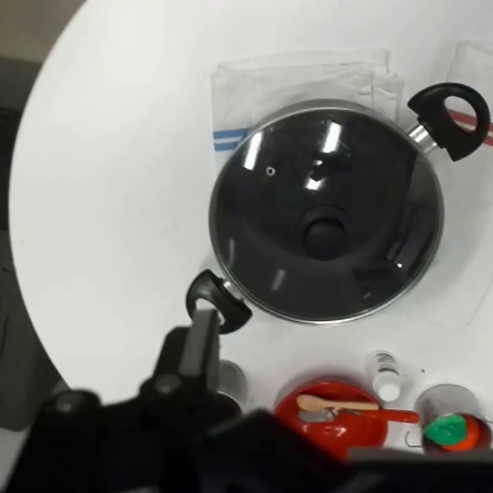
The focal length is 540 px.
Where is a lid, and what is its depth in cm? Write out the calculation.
Position in the image: (270, 222)
Opposite edges: (261, 308), (391, 123)
Apparent size = sqrt((391 - 261)**2 + (308 - 123)**2) = 226 px
Actual size ~ 24.6 cm
Distance = focal length * actual size / apparent size = 540 * 24.6 / 226 = 58.8 cm
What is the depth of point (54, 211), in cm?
73.6
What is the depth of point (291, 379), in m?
0.823
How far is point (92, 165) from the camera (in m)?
0.706
